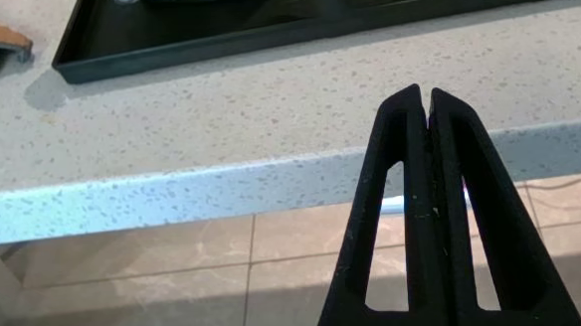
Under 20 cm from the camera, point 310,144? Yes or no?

no

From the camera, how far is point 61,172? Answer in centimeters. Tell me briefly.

Seen from the camera, point 61,172 lies at a depth of 38.3 cm.

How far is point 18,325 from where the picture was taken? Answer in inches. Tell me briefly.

The camera sees point 18,325 at a depth of 56.1 in.

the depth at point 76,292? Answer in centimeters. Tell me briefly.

Relative to the camera, point 76,292 sits at a depth of 145.1 cm.

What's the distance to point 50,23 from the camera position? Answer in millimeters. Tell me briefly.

Point 50,23 is at a depth of 507 mm.

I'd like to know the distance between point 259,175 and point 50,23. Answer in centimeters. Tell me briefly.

The 3D distance between point 259,175 and point 50,23 comes to 24.6 cm.

